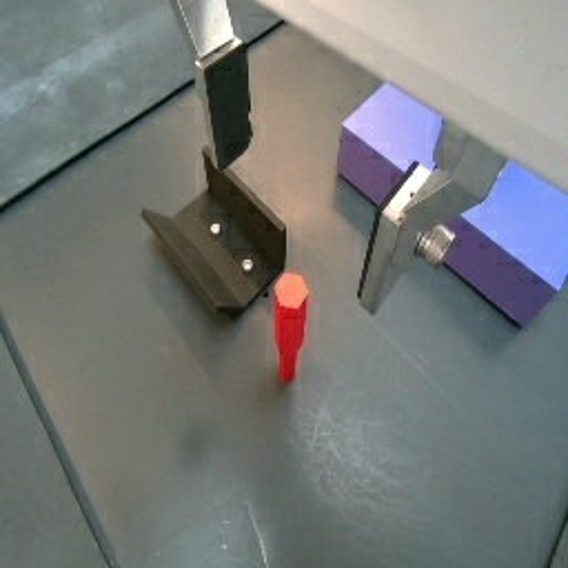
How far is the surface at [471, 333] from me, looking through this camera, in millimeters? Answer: Approximately 326 mm.
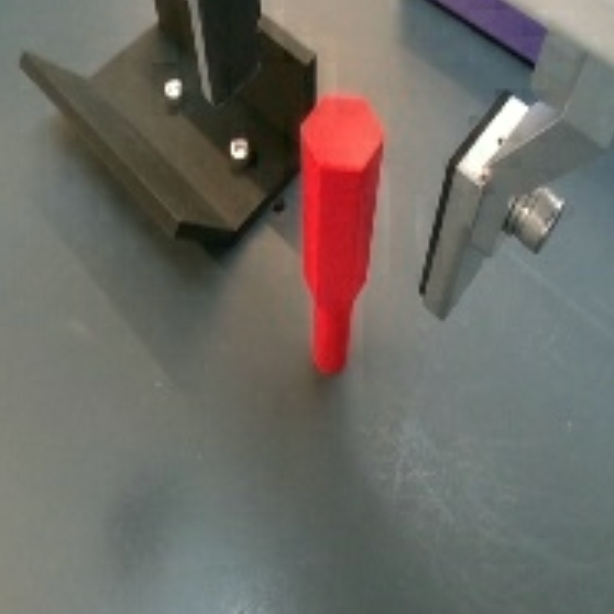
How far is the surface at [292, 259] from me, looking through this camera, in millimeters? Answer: Approximately 242 mm.
